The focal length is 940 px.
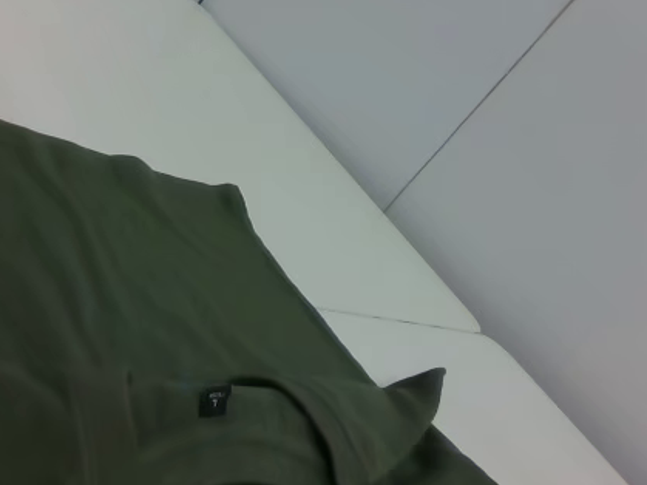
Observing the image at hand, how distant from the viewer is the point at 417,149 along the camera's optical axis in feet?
3.476

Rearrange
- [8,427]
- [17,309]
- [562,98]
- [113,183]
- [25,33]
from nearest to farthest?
[8,427] < [17,309] < [113,183] < [25,33] < [562,98]

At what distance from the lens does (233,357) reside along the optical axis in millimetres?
529

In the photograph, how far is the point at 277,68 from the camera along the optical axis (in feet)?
3.833

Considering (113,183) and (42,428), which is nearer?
(42,428)

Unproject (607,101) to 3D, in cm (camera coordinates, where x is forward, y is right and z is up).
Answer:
(95.8, 28.0, 14.1)

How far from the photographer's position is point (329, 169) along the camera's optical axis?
1024 millimetres

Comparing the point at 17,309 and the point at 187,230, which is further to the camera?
the point at 187,230

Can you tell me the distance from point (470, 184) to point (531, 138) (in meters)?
0.080

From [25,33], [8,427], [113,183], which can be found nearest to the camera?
[8,427]

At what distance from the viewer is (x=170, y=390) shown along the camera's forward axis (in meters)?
0.432

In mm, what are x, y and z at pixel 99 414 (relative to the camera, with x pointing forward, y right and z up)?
(401, -96, -74)

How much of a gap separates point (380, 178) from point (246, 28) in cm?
28.5

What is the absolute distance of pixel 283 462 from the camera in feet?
1.540

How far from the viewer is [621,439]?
91.7cm

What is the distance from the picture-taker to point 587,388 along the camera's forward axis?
0.937 meters

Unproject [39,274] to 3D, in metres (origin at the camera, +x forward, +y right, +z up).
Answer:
(0.459, -0.141, -0.016)

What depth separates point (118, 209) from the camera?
1.895 feet

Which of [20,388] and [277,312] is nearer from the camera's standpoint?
[20,388]

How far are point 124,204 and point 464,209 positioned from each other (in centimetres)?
51.6

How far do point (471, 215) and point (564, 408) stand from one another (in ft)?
0.710

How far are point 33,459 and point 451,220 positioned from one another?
730 millimetres

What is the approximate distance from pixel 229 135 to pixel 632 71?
0.402 metres
